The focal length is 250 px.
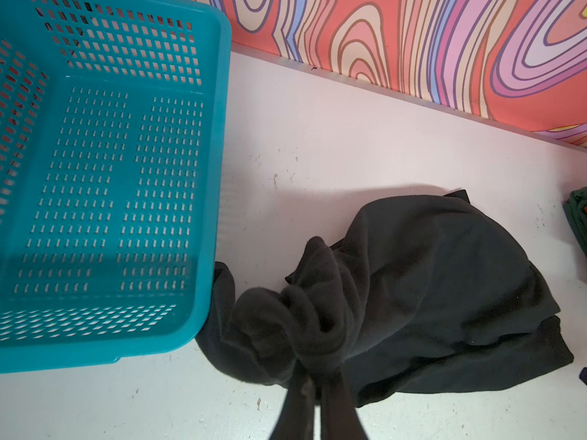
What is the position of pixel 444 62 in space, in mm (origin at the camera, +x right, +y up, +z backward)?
(271, 264, -419)

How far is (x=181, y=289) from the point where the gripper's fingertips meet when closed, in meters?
0.26

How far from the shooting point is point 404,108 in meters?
0.45

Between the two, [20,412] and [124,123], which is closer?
[20,412]

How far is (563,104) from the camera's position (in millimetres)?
451

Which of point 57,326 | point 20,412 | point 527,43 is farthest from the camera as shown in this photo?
point 527,43

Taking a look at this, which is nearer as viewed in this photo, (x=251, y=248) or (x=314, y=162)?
(x=251, y=248)

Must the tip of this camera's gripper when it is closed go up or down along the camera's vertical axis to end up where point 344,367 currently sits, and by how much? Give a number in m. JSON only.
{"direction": "down", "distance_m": 0.122}

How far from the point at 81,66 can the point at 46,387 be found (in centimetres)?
35.9

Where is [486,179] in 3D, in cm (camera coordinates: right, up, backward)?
(36.0, 7.0, -43.3)

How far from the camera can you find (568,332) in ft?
1.21

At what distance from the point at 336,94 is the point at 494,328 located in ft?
1.37

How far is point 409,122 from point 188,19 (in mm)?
372

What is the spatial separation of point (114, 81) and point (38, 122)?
0.10m

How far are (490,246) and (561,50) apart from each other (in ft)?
1.11

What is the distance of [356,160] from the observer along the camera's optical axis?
1.310 ft

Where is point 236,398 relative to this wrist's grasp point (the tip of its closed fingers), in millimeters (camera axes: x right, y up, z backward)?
(-69, -138, -191)

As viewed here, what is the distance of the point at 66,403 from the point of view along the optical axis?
266 mm

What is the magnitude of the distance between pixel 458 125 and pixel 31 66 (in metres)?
0.66

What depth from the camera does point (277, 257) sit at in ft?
1.10

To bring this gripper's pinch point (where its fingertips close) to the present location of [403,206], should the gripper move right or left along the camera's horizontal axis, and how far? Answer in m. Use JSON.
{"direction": "right", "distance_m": 0.156}

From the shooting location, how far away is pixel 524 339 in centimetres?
32.9

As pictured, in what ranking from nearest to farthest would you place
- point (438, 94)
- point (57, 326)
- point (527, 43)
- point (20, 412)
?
point (57, 326) < point (20, 412) < point (527, 43) < point (438, 94)

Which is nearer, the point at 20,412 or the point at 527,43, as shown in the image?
the point at 20,412

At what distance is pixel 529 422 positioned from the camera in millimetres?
323

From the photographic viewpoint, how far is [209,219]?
0.755ft

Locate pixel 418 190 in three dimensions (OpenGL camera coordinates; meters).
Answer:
(0.212, 0.047, -0.402)
